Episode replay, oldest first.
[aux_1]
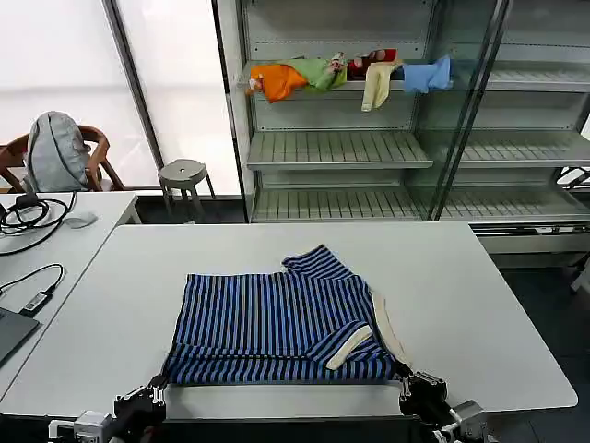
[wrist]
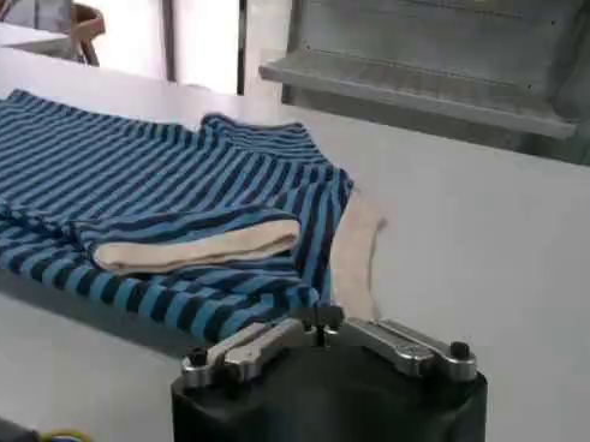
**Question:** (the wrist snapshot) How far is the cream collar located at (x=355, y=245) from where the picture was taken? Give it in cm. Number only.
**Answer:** 33.9

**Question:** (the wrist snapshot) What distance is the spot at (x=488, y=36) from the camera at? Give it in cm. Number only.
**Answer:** 130.0

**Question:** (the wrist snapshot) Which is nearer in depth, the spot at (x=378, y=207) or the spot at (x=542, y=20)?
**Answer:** spot at (x=378, y=207)

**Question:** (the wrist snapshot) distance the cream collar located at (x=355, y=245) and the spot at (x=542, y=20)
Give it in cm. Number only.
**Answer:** 132.8

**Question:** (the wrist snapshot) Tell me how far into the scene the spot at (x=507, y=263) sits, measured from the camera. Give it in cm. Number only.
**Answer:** 34.8

